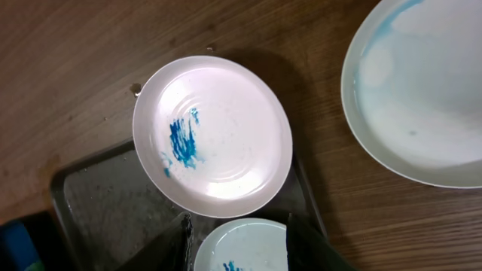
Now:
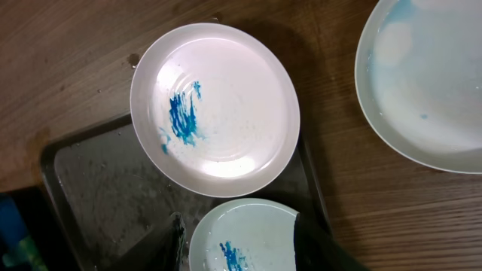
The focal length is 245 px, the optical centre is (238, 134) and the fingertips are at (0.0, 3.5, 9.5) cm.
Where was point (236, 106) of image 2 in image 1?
[232, 129]
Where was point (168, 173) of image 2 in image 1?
[170, 195]
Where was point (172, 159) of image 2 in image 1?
[174, 181]
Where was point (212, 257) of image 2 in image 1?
out of view
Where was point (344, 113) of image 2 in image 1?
[336, 132]
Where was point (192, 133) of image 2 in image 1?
[192, 156]
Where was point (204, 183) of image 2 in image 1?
[205, 204]
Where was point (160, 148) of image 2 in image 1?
[162, 172]
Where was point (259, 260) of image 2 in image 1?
out of view
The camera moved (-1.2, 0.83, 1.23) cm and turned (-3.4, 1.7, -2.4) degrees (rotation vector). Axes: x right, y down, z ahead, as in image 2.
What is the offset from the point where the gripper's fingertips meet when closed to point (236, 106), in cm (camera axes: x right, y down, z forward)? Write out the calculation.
Match in image 1: (232, 129)
Lens distortion: small
Corrected for the turn = (232, 129) rotated by (3.4, -1.7, 2.4) degrees = (225, 114)
Shift in x = 225 - 236 = -11 px
Pixels from centre = 225 - 238 = -13 px
Depth = (focal length · move right - pixels from centre · move ahead) / shift = (245 · (-1.2) - (-13) · 1.23) / (-11) = (-294 - (-15.99)) / (-11) = -278.01 / (-11) = 25.3 cm
Right of the camera = (x - centre x) · depth / focal length = (236 - 238) · 25.3 / 245 = -0.2 cm
Down from the camera = (y - centre y) · depth / focal length = (106 - 134) · 25.3 / 245 = -2.9 cm
Offset = (right, down, depth) - fingertips = (-0.2, -2.9, 25.3) - (0.0, 3.5, 9.5) = (-0.2, -6.4, 15.8) cm
Between the fingers? no
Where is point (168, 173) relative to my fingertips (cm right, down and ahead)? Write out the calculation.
Match in image 1: (170, 195)
Lens distortion: small
Corrected for the turn = (170, 195) rotated by (3.4, -1.7, 2.4) degrees = (161, 177)
Shift in x = 161 - 168 = -7 px, too small to triangulate
Depth ≈ 29.4 cm
Right of the camera = (x - centre x) · depth / focal length = (168 - 238) · 29.4 / 245 = -8.4 cm
Down from the camera = (y - centre y) · depth / focal length = (173 - 134) · 29.4 / 245 = 4.7 cm
Offset = (right, down, depth) - fingertips = (-8.4, 4.7, 29.4) - (0.0, 3.5, 9.5) = (-8.4, 1.2, 19.9) cm
Between the fingers? no
